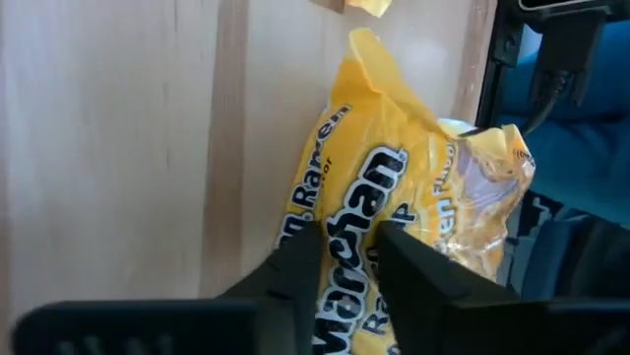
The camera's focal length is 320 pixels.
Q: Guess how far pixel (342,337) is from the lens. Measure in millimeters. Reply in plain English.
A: Roughly 99 millimeters from the viewpoint.
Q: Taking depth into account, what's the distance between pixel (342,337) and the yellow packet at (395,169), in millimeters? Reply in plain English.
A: About 55 millimeters, straight-line.
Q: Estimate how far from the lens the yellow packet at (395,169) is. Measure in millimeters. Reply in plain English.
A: Estimated at 95 millimeters.
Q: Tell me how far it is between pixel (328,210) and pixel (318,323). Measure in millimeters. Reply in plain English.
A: ~36 millimeters
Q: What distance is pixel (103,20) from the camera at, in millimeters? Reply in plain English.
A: 83 millimeters.
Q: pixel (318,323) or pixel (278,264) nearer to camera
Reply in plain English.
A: Pixel (278,264) is closer to the camera.
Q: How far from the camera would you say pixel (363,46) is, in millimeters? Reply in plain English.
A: Roughly 100 millimeters.
